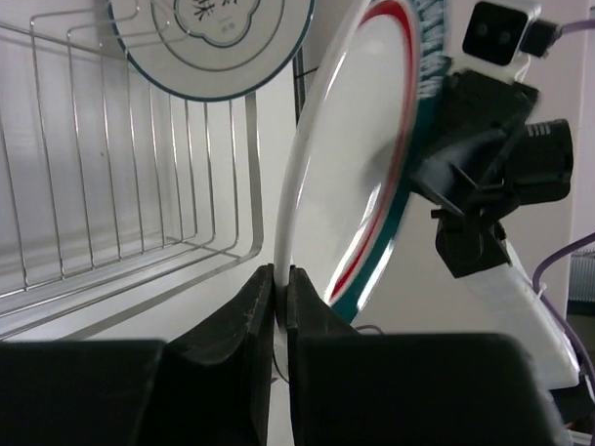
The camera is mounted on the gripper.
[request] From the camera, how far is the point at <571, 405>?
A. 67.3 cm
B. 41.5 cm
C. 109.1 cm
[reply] B
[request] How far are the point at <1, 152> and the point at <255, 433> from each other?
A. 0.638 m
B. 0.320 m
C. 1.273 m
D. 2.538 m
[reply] B
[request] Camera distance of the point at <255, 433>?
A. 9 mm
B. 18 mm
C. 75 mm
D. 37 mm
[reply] C
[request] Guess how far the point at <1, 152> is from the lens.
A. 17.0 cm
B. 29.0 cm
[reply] B
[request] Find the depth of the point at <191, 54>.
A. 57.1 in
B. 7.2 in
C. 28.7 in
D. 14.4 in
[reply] D
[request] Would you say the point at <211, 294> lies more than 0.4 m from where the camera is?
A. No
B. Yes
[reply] B
